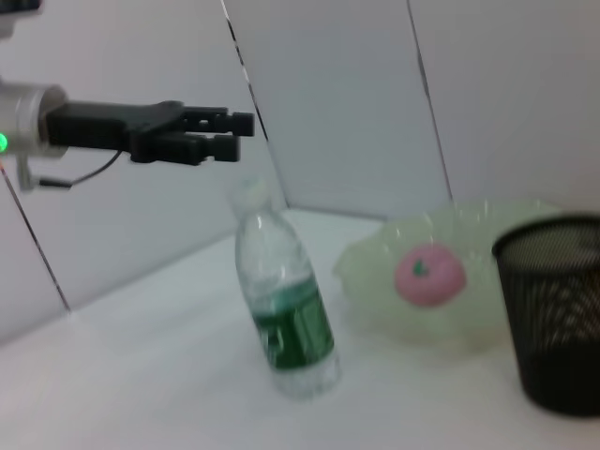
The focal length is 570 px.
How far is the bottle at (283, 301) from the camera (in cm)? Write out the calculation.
Actual size ≈ 18.6 cm
Edges: (244, 182), (315, 395)
Apparent size = sqrt((315 - 244)^2 + (395 - 182)^2) = 225 px
Depth = focal length * actual size / apparent size = 570 * 18.6 / 225 = 47.1 cm
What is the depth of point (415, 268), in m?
0.529
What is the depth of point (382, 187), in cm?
78.7
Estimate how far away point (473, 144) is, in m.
0.624
